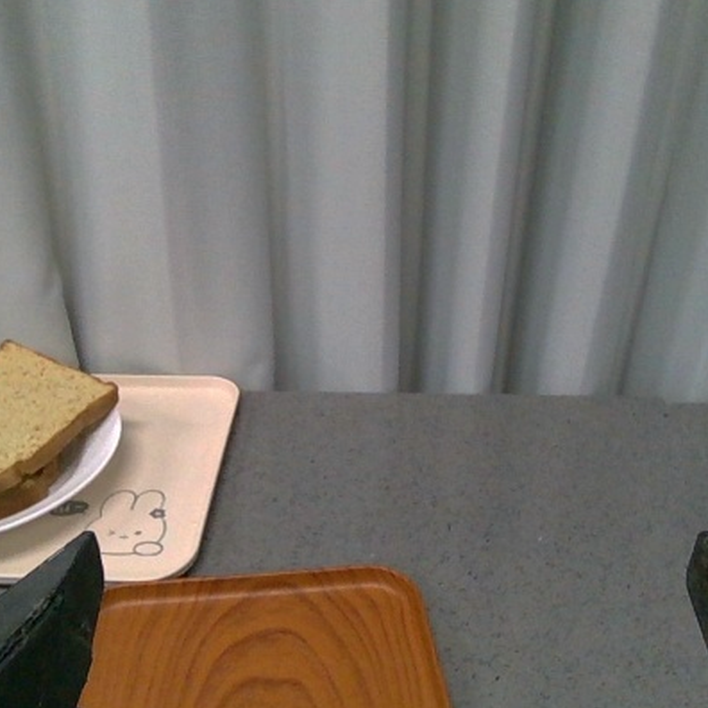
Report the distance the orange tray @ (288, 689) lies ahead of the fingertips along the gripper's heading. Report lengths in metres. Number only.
0.191
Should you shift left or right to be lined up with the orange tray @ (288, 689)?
left
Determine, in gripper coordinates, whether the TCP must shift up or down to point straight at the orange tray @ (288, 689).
down
